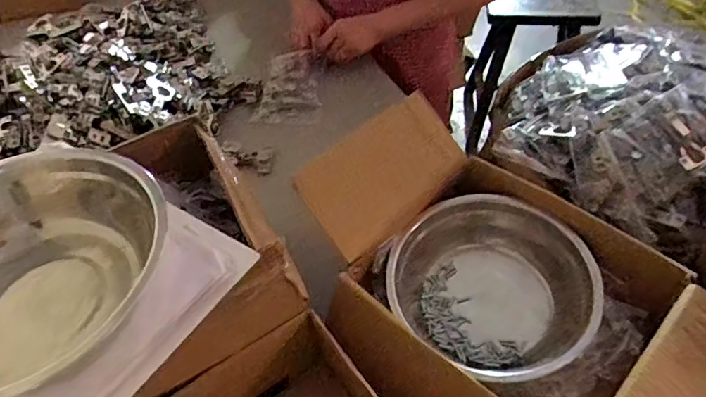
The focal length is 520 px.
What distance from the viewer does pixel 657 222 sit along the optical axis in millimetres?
769

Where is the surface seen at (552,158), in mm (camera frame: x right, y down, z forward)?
(308, -63, 814)

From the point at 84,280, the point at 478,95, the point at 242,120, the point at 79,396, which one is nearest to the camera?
the point at 79,396

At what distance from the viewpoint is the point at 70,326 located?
0.429m

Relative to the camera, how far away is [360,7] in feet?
3.523

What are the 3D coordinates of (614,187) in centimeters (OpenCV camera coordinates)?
(37.6, -1.6, 75.8)

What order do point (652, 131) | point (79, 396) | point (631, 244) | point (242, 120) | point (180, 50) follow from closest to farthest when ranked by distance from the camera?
point (79, 396) < point (631, 244) < point (652, 131) < point (242, 120) < point (180, 50)

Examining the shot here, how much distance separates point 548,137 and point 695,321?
36.3 centimetres

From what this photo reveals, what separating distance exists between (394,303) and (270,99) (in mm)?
540

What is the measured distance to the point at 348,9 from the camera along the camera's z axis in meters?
1.091

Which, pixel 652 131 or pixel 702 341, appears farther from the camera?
pixel 652 131

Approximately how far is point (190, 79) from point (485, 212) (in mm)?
635

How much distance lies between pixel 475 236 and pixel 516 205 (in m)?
0.070

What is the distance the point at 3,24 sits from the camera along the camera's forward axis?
4.186 ft

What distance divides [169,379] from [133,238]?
0.525ft

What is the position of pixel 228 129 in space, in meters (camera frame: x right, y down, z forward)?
(-0.232, -0.128, 0.967)

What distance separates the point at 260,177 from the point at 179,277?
17.37 inches

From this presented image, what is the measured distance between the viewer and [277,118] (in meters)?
0.990

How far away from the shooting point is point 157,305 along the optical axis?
44.2 cm

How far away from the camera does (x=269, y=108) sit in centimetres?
100.6

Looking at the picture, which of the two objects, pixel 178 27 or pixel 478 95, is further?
pixel 478 95

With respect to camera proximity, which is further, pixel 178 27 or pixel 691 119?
pixel 178 27

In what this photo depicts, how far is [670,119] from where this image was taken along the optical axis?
2.544 ft
